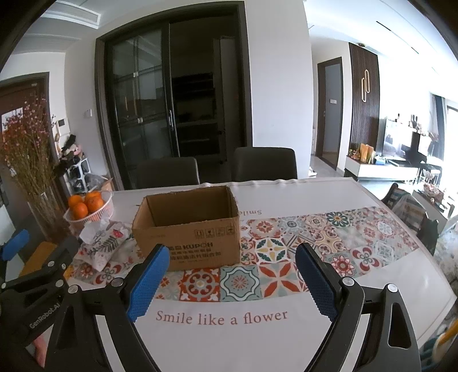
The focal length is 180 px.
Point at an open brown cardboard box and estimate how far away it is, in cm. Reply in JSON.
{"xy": [187, 229], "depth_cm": 33.6}
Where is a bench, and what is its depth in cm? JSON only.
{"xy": [315, 329], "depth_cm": 24.6}
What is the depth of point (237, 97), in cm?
152.9
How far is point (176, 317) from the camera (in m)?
0.294
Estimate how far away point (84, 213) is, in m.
0.493
